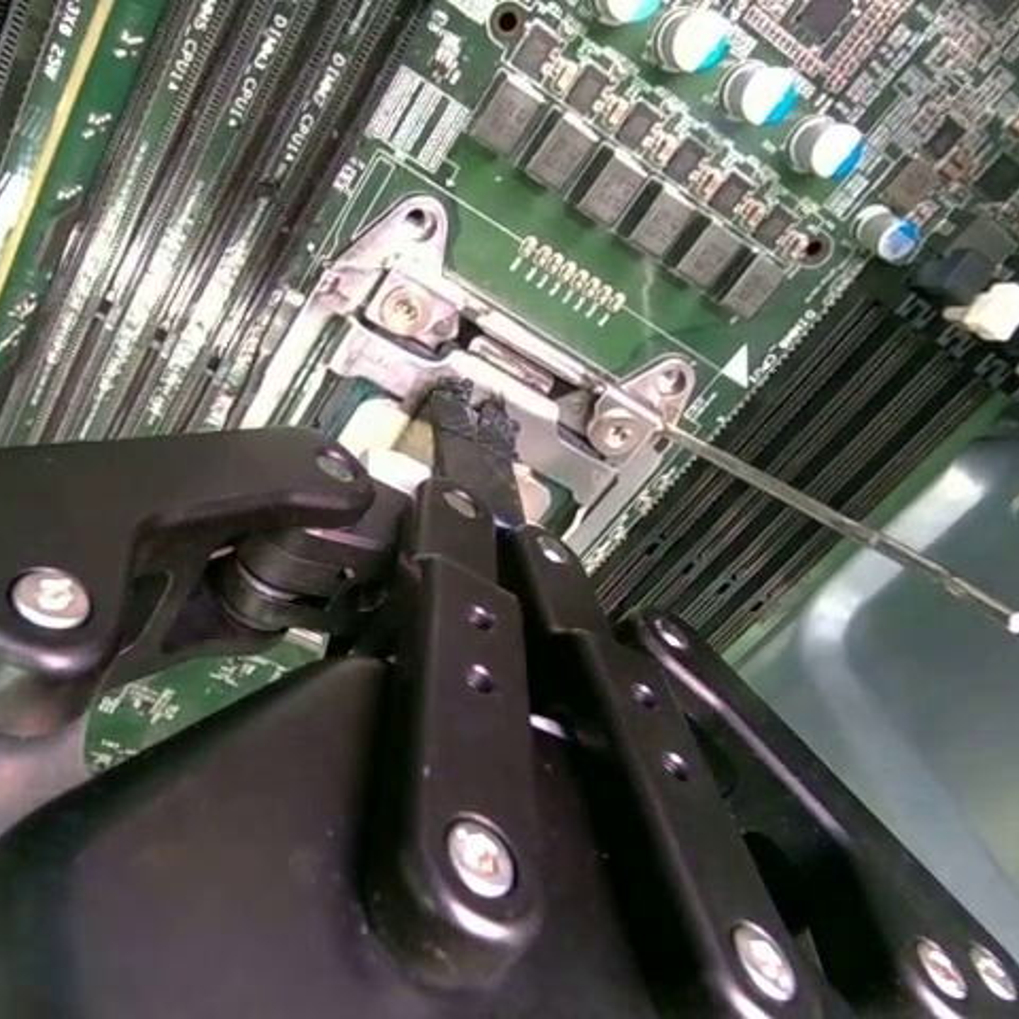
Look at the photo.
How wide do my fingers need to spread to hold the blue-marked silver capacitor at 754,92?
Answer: 1.1 cm.
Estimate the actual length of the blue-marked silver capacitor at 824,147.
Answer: 1.1 cm.
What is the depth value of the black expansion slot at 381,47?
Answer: 12.5 cm.
